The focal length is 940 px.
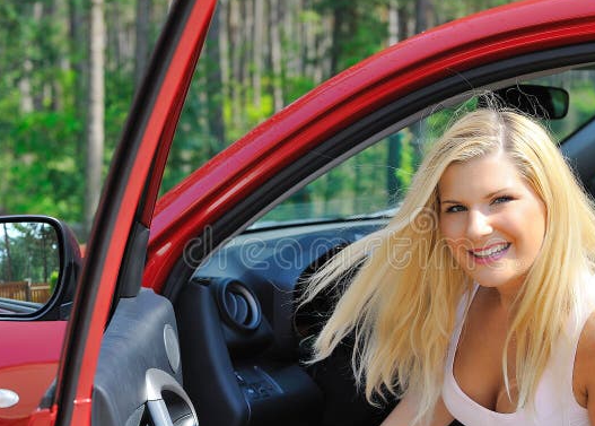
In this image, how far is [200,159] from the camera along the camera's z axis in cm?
1501

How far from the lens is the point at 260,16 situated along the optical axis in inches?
1555

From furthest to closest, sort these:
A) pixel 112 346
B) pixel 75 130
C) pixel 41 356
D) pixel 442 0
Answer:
pixel 442 0 > pixel 75 130 > pixel 41 356 > pixel 112 346

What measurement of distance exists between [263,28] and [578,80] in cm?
4759

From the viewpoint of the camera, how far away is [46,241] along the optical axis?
6.91 feet

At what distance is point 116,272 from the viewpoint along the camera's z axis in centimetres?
147

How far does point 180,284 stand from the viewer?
212cm

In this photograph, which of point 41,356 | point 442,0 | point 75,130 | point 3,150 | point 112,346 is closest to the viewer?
point 112,346

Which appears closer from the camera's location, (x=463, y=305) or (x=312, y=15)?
(x=463, y=305)

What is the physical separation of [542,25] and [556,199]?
0.34 metres

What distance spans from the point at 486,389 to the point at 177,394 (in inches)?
25.4

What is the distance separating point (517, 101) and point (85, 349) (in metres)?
1.48

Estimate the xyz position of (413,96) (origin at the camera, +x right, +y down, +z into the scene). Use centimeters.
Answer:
(24, -24, 193)

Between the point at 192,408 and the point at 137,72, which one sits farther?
the point at 137,72

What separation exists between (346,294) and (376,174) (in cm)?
85

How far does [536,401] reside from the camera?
1803mm

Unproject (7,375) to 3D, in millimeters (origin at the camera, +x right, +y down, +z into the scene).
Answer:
(-608, 342, 2014)

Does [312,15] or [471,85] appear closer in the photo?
[471,85]

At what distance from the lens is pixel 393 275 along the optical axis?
6.98 feet

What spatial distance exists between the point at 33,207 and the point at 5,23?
16.9 ft

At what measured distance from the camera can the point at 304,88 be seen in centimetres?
2560

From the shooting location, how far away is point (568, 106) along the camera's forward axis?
9.39 feet

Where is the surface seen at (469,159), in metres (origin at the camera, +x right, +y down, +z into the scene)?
(0.35, -0.11, 1.90)
